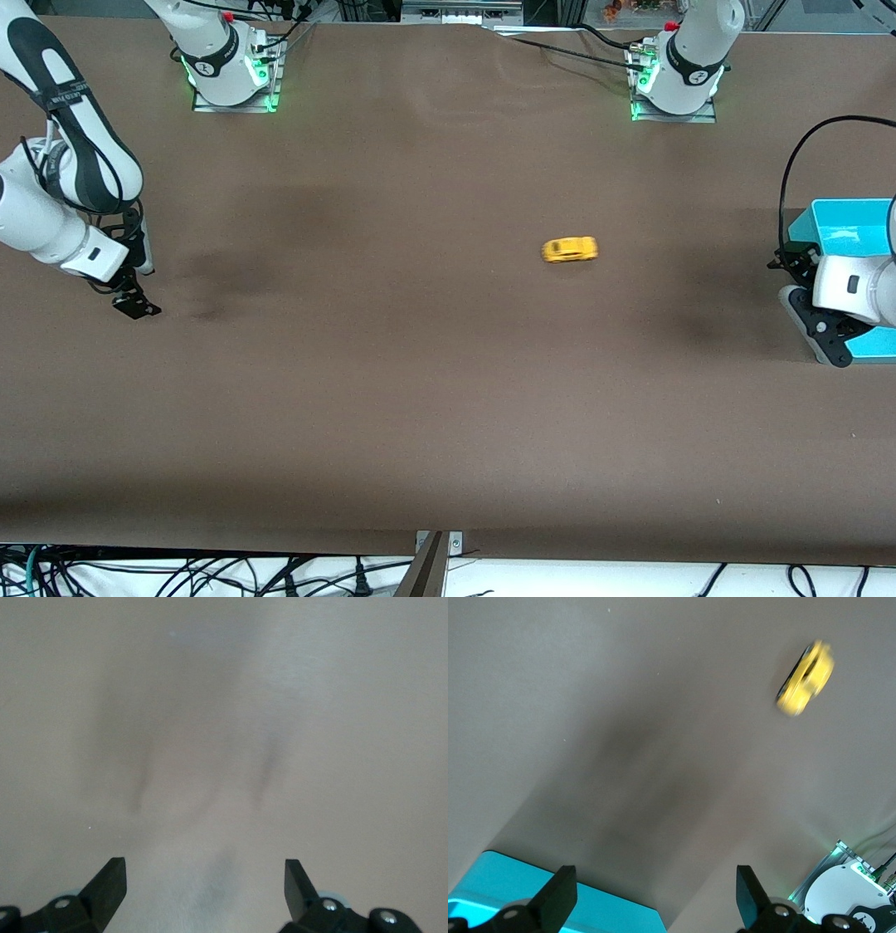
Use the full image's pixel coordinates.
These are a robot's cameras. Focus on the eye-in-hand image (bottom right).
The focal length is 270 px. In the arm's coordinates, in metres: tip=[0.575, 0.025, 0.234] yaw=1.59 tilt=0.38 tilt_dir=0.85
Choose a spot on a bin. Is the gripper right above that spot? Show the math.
Bin: pixel (602, 909)
Spot straight below the gripper: (618, 759)
Offset right in the image: about -0.046 m
Offset up in the image: about -0.213 m
Image right, in the arm's axes = (cos(yaw), sin(yaw)) = (cos(1.59), sin(1.59)) = (-0.019, 1.000)
Image up, in the arm's axes = (-sin(yaw), cos(yaw)) = (-1.000, -0.019)
Move = offset right * image right + offset up * image up = -0.046 * (-0.019, 1.000) + (-0.213) * (-1.000, -0.019) = (0.214, -0.042) m
Goal = tip + move = (0.575, 0.025) + (0.214, -0.042) = (0.789, -0.017) m
Length of the move = sqrt(0.214^2 + (-0.042)^2) = 0.218 m
Lined up (within 0.02 m)? 0.218 >= 0.02, so no
